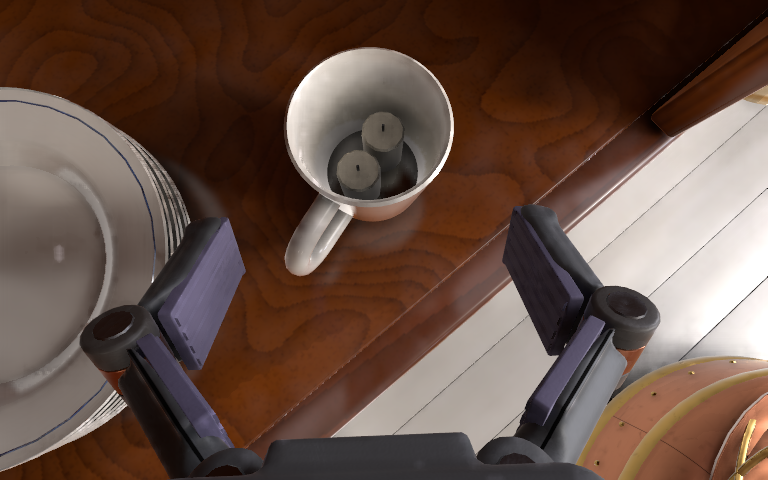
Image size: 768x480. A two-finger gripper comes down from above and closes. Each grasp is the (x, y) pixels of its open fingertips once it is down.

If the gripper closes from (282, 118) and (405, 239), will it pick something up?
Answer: Yes

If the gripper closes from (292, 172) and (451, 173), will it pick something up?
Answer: Yes

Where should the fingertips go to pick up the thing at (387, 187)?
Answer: [[291, 174], [451, 162]]

